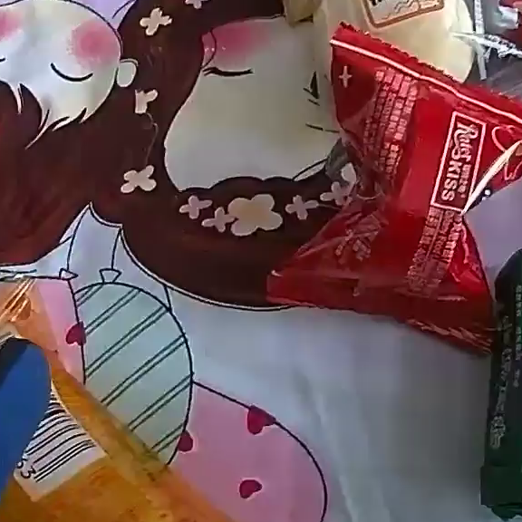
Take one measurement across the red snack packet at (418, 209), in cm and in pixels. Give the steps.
Real span ~ 6.9 cm
Edge pixels: (390, 316), (453, 80)
Span in the image = sqrt((453 - 390)**2 + (316 - 80)**2) = 244 px
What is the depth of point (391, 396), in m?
0.15
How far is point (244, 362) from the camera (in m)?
0.16
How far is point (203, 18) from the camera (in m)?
0.22
